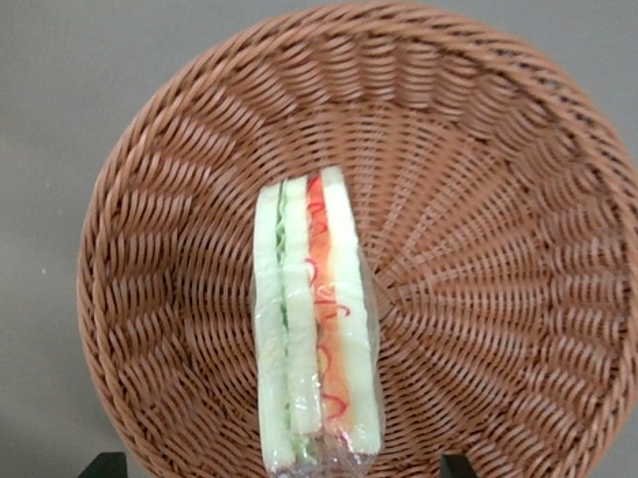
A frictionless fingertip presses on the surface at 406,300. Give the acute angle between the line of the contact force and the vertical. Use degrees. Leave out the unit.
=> 2
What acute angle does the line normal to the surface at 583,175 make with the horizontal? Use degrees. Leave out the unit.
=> 21
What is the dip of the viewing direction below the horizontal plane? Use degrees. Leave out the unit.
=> 85
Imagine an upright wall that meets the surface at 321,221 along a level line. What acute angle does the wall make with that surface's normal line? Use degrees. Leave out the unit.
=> 39
